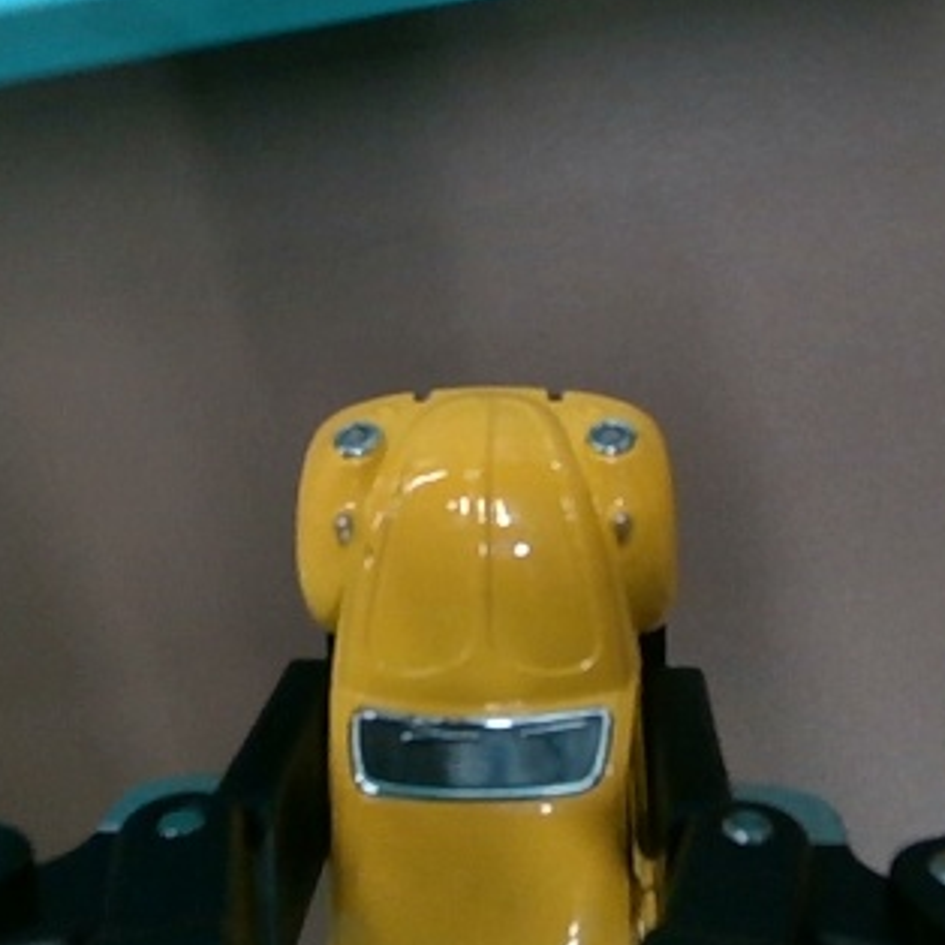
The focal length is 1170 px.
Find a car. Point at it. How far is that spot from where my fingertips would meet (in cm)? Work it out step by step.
Where the fingertips would meet: at (492, 772), depth: about 16.4 cm
Car: at (483, 594), depth: about 13.6 cm
Forward = object depth - fingertip depth = 13.6 - 16.4 = -2.8 cm
Right of the fingertips: about 0.1 cm
Down from the fingertips: about -3.2 cm
Total distance = sqrt(forward^2 + right^2 + down^2) = sqrt((-2.8)^2 + 0.1^2 + (-3.2)^2) = 4.3 cm
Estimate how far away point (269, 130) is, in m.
0.273
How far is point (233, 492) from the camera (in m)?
0.283
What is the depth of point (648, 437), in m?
0.152
